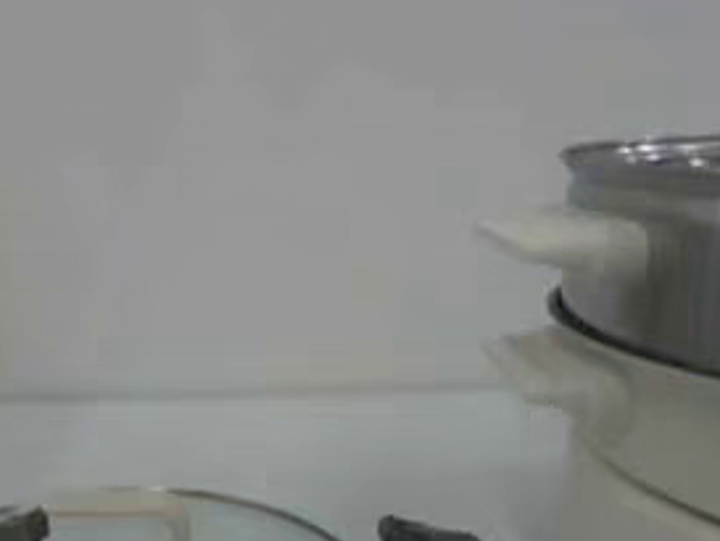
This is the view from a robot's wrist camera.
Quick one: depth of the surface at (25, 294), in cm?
70.2 cm.

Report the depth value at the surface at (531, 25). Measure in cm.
About 71.8 cm.

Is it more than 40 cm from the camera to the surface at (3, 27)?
yes

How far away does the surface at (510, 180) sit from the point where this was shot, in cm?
About 73.8 cm.

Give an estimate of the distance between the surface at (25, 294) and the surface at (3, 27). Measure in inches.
Approximately 8.6 in.

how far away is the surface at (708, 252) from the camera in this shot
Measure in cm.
About 33.0 cm from the camera.

